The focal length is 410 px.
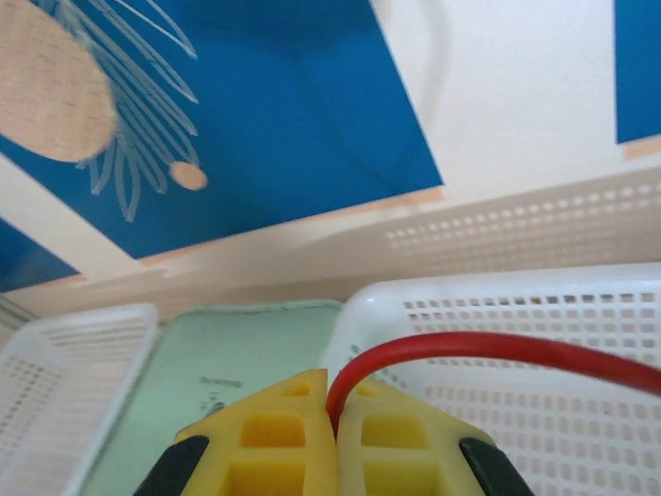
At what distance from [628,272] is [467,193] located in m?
0.133

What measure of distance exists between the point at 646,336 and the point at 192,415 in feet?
1.190

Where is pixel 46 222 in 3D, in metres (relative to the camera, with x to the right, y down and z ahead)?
(-0.358, -0.032, 0.512)

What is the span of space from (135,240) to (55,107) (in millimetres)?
184

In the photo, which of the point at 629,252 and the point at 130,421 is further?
the point at 130,421

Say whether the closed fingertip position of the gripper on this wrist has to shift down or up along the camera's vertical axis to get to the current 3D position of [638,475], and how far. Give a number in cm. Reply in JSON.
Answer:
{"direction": "down", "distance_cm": 11.3}

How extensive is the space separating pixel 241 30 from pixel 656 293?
12.45 inches

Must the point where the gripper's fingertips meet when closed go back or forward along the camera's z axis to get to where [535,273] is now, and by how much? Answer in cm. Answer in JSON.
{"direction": "forward", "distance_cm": 18.5}

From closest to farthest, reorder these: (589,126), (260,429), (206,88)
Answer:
(260,429)
(589,126)
(206,88)

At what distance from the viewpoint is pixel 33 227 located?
526 millimetres

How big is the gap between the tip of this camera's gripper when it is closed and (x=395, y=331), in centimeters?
25.8

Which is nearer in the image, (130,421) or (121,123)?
(121,123)

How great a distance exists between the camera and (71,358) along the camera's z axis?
651mm

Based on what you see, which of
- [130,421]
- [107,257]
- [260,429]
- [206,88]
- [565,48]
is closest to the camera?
[260,429]

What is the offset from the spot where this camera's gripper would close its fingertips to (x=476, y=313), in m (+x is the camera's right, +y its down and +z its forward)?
(0.113, 0.017, 0.218)

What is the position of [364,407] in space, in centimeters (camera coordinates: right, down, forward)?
(0.7, 2.9, 7.4)

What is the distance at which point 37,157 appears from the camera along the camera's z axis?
419mm

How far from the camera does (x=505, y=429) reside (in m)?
0.313

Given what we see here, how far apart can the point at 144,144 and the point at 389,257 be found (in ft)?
0.873

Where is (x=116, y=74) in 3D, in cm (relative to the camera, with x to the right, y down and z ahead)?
(-17.1, -13.9, 32.3)

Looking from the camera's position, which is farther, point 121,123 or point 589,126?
point 121,123

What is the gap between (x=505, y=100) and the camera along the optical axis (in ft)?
0.911

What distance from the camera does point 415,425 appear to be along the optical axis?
0.232 feet

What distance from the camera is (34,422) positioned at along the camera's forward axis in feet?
1.998

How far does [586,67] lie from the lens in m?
0.251

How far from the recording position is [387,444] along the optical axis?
0.074m

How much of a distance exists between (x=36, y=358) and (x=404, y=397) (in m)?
0.744
